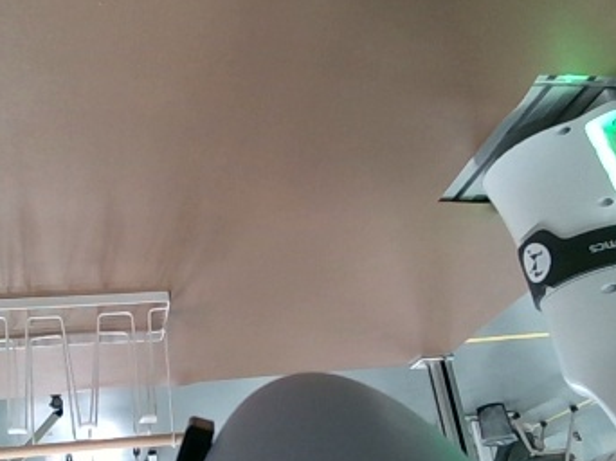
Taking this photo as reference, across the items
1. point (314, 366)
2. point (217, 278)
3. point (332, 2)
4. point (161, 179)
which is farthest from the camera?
point (314, 366)

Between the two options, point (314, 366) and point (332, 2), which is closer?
point (332, 2)

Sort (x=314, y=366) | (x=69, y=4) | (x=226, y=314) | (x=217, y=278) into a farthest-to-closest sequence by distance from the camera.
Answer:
(x=314, y=366), (x=226, y=314), (x=217, y=278), (x=69, y=4)

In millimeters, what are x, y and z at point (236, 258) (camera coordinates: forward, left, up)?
(826, 85, -34)

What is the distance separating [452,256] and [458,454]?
31.41 inches

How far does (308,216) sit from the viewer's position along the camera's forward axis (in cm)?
76.9

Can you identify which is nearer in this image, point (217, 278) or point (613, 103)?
point (613, 103)

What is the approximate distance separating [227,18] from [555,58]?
0.28 metres

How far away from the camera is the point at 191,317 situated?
958 mm

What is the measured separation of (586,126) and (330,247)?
0.983ft

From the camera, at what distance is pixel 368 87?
59.7cm

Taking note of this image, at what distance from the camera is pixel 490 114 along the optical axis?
2.175 feet

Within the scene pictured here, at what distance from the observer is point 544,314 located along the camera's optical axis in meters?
0.67

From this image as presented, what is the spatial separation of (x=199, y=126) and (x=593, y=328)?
0.38m

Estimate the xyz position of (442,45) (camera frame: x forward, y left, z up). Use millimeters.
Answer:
(570, -101, 140)

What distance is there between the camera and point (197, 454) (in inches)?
7.99

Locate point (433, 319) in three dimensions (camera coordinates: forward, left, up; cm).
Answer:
(113.6, -19.9, -14.5)

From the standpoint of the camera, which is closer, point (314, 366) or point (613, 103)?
point (613, 103)

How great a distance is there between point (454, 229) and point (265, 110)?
353 mm

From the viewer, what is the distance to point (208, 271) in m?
0.84

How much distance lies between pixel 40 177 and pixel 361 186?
0.32m

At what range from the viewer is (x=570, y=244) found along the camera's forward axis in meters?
0.65

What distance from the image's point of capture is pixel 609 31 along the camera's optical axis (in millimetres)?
595
